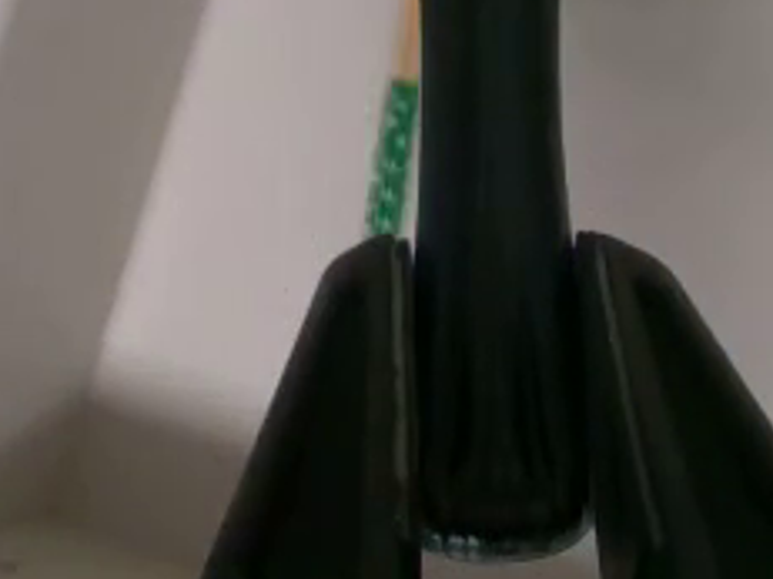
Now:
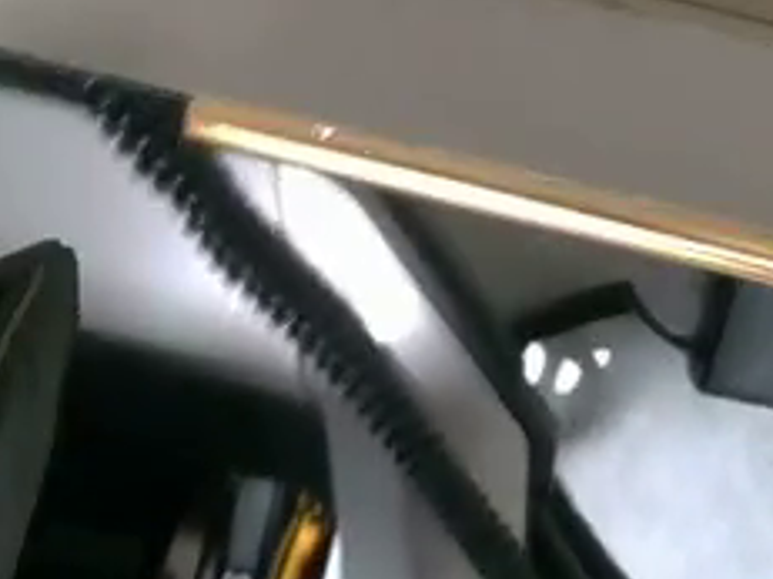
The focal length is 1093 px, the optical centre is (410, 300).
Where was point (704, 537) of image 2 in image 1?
out of view
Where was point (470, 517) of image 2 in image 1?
out of view
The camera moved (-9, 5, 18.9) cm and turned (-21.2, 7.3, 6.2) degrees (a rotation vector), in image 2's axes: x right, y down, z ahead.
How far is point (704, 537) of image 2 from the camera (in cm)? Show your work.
In image 1: out of view, so can't triangulate
Depth by eye ≈ 78.7 cm
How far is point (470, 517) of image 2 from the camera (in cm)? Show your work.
In image 1: out of view, so can't triangulate
Depth by eye ≈ 48.1 cm
